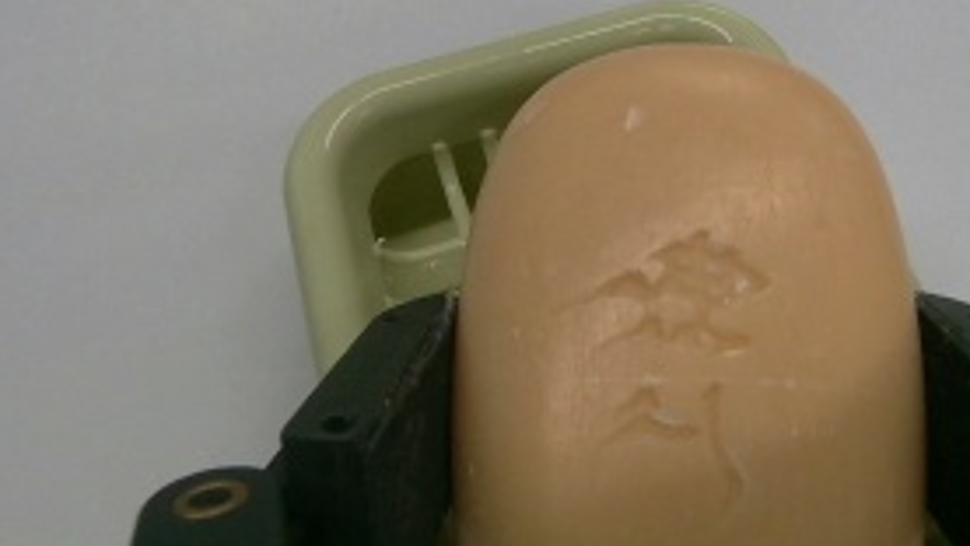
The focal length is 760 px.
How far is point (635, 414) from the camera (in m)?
0.076
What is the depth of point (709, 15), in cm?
13.0
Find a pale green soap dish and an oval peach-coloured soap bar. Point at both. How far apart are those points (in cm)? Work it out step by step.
Pale green soap dish: pixel (393, 145), depth ≈ 12.7 cm
Oval peach-coloured soap bar: pixel (688, 397), depth ≈ 7.6 cm
Difference across the image ≈ 5.6 cm
Depth difference = 12.7 - 7.6 = 5.1 cm
Straight-line distance = √(difference across the image² + depth difference²) = √(5.6² + 5.1²) = 7.6 cm
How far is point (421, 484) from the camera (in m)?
0.079
